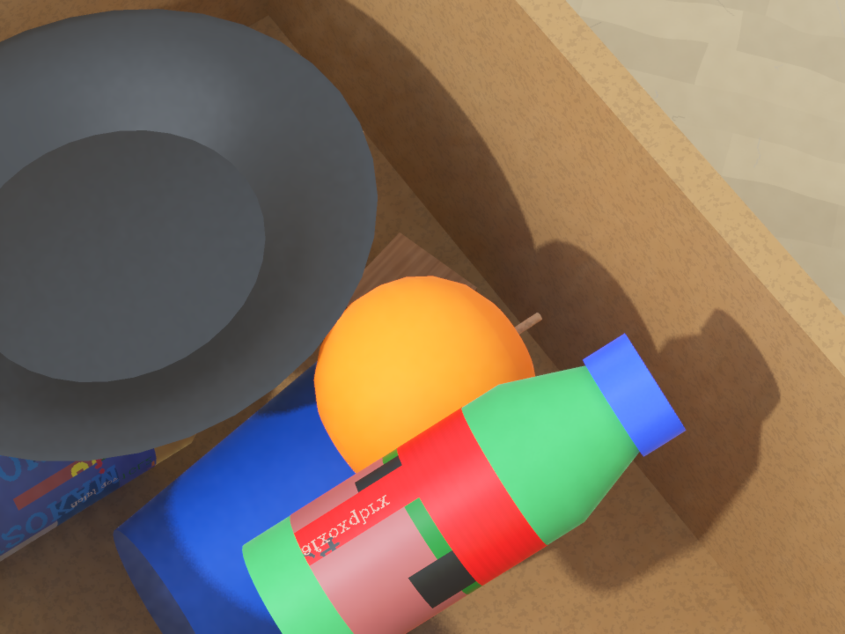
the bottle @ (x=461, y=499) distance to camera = 0.66 m
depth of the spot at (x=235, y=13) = 0.91 m
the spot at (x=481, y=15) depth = 0.76 m
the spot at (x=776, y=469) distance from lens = 0.75 m
